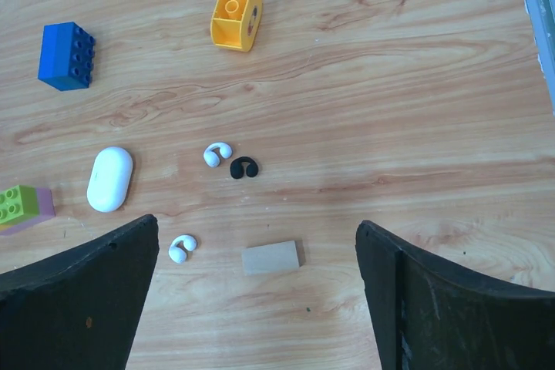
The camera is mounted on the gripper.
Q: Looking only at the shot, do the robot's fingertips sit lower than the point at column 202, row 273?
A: No.
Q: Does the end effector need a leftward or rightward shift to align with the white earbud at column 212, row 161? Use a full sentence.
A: Relative to the end effector, the white earbud at column 212, row 161 falls on the left.
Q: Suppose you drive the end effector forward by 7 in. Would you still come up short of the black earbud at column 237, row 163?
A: no
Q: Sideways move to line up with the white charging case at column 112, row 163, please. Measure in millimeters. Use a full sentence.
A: The left-right offset of the white charging case at column 112, row 163 with respect to the end effector is 150 mm left.
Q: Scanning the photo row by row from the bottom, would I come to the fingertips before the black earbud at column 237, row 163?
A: Yes.
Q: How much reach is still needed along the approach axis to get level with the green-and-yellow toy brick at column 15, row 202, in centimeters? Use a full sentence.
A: The fingertips would come level with the green-and-yellow toy brick at column 15, row 202 after a forward move of 11.2 cm.
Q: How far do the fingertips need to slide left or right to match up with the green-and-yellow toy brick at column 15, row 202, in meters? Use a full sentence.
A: In the left-right direction, the green-and-yellow toy brick at column 15, row 202 is displaced from the claw by 0.248 m left.
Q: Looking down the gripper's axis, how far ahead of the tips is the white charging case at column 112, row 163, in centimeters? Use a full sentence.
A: Along the gripper's pointing direction, the white charging case at column 112, row 163 lies ahead of the fingertips by 14.2 cm.
